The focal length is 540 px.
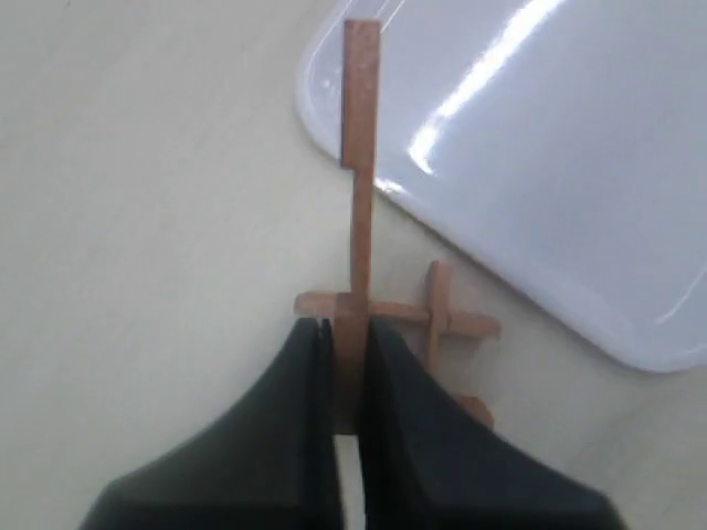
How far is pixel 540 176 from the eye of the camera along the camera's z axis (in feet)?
0.701

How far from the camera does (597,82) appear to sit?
0.701 feet

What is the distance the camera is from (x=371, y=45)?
9.1 centimetres

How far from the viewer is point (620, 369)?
0.683ft

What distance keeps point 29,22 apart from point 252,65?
10.1cm

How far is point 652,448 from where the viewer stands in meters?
0.206

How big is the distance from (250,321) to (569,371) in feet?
0.416

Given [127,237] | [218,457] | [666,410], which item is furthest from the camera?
[127,237]

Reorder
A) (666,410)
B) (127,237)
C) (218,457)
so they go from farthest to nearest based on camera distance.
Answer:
1. (127,237)
2. (666,410)
3. (218,457)

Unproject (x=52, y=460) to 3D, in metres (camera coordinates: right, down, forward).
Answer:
(-0.124, 0.091, 0.227)

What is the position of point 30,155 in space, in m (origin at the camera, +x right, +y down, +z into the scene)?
(-0.137, -0.036, 0.234)

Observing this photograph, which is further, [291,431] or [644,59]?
[644,59]

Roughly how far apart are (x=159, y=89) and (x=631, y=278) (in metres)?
0.204

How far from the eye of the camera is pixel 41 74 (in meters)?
0.236

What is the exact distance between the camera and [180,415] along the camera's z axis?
0.732ft

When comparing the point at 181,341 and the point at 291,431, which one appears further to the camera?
the point at 181,341

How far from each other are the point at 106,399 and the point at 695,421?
230 mm

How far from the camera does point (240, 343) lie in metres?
0.223

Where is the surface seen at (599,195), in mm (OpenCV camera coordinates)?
(96, -17, 212)

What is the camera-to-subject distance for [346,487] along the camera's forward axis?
0.708 feet

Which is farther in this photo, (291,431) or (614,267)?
(614,267)

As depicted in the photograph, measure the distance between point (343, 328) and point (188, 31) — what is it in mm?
176

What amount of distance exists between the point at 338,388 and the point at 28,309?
0.188 metres
